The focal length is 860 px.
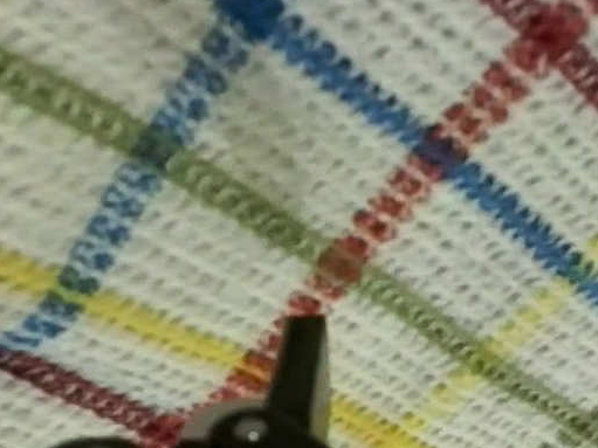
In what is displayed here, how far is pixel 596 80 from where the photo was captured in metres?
0.156

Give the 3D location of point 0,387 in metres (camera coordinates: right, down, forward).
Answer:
(-0.057, 0.032, 0.174)

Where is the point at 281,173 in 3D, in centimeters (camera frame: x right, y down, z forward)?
(-0.3, -0.9, 15.8)

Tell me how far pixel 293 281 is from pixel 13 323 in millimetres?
50

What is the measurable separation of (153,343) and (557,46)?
94 millimetres

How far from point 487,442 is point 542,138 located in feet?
0.264

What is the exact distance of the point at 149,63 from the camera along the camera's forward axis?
0.144 metres

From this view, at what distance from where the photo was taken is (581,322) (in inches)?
7.33

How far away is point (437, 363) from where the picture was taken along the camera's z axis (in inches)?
7.30

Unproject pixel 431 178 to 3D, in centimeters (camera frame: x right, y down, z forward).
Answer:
(2.5, -0.9, 16.2)

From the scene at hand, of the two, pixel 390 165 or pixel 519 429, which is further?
pixel 519 429

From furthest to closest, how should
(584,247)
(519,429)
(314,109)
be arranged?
(519,429), (584,247), (314,109)

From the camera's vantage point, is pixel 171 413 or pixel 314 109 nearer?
pixel 314 109

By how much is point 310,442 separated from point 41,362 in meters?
0.078

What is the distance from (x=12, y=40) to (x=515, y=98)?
0.278ft

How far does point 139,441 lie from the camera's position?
7.36 inches

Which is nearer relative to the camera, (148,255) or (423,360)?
(148,255)

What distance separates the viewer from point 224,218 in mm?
161

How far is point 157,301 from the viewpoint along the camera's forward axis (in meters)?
0.164

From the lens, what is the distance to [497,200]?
167mm

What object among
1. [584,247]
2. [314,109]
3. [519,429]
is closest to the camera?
[314,109]

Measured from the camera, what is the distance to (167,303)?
0.165m

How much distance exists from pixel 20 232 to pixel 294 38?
0.183 feet
